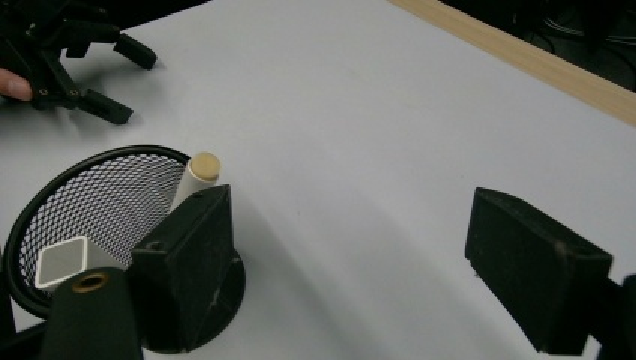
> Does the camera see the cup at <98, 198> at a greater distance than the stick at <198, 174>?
Yep
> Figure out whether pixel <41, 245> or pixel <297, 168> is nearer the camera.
pixel <41, 245>
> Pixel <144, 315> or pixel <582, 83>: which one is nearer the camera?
pixel <144, 315>
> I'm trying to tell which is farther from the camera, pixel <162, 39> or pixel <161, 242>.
pixel <162, 39>
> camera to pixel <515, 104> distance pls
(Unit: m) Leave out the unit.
0.335
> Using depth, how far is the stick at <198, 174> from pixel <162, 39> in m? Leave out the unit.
0.396
